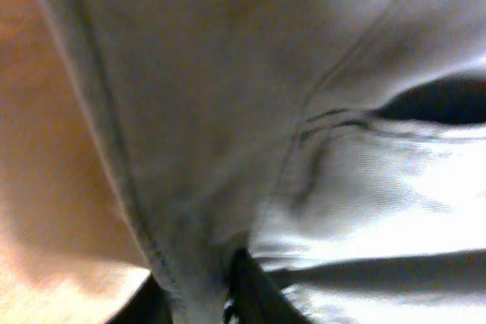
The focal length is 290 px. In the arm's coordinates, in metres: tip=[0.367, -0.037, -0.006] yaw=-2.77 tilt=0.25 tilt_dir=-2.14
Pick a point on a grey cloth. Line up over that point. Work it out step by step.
Grey cloth: pixel (207, 76)
Going straight down, the gripper lands at: (200, 254)
Error right in the picture ~ 0.004 m
Error up in the picture ~ 0.059 m
Picture right, in the arm's axes = (cos(yaw), sin(yaw)) = (cos(-2.77), sin(-2.77)) = (-0.932, -0.363)
Picture up, in the arm's axes = (-sin(yaw), cos(yaw)) = (0.363, -0.932)
Move = error right * picture right + error up * picture up = 0.004 * (-0.932, -0.363) + 0.059 * (0.363, -0.932) = (0.018, -0.056) m
Goal = tip + move = (0.367, -0.037) + (0.018, -0.056) = (0.385, -0.093) m
Distance to move = sqrt(0.018**2 + (-0.056)**2) = 0.059 m
Lined up before moving (within 0.02 m)? 0.059 >= 0.02, so no
